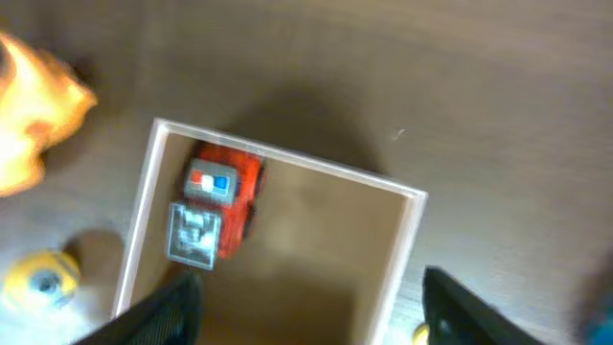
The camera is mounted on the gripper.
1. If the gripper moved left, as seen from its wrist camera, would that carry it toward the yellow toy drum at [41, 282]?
yes
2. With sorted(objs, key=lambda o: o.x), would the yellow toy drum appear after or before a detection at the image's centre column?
before
